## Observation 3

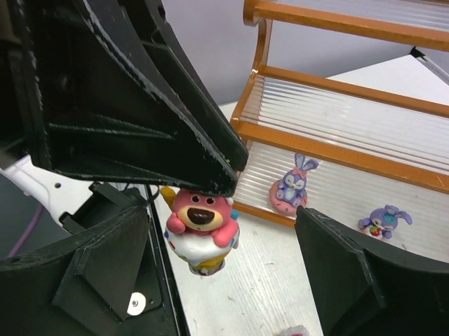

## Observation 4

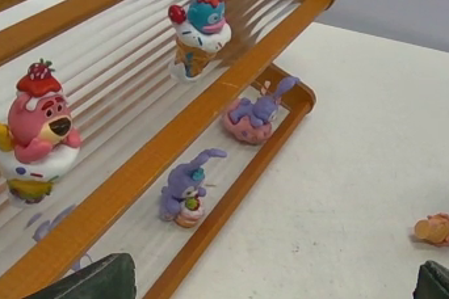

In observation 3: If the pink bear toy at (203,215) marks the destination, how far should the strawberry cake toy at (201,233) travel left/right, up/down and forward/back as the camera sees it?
right: 0.2 centimetres, then up: 1.1 centimetres, then back: 0.9 centimetres
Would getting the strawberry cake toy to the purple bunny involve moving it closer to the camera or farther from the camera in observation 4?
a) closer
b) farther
b) farther
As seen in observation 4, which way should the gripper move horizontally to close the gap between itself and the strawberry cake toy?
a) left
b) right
a) left
